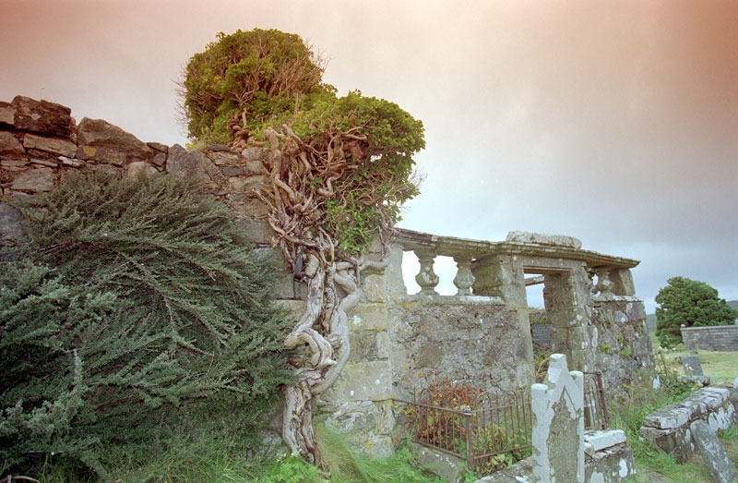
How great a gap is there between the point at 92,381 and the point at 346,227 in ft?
8.20

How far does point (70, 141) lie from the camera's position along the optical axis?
3.19 m

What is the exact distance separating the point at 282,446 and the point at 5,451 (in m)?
1.83

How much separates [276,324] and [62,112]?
2571mm

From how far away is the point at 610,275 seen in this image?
793cm

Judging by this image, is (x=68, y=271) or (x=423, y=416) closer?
(x=68, y=271)

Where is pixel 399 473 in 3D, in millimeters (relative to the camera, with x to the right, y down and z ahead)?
(300, 2248, 3629)

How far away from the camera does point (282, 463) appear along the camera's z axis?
3.06m

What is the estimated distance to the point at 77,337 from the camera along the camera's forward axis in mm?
2604

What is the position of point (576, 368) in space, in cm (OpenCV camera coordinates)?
(343, 211, 620)

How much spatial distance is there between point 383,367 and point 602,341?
476 cm

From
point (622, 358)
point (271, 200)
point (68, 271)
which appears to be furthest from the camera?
point (622, 358)

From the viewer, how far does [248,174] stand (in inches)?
157

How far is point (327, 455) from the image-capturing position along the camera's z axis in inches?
130

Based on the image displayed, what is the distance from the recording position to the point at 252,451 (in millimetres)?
3100

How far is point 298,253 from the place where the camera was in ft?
12.4

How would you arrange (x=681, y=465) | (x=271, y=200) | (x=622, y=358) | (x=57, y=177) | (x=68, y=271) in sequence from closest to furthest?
(x=68, y=271) < (x=57, y=177) < (x=271, y=200) < (x=681, y=465) < (x=622, y=358)

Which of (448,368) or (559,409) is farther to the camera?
(448,368)

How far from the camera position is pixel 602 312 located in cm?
681

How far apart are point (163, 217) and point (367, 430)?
277cm

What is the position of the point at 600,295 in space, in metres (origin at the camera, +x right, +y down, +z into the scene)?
(4.31, 1.01, 6.97)

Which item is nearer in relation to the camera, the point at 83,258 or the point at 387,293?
the point at 83,258

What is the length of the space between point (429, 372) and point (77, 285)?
12.1 feet
